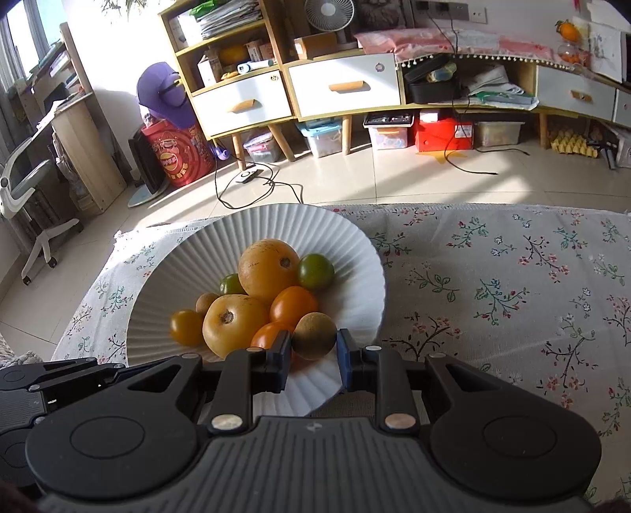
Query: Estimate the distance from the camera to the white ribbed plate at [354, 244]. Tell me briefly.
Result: 22.0 cm, roughly.
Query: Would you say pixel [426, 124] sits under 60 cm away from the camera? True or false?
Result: False
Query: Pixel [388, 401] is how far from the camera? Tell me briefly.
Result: 6.5 cm, roughly.
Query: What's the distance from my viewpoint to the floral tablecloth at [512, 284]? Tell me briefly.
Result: Looks like 19.9 cm.
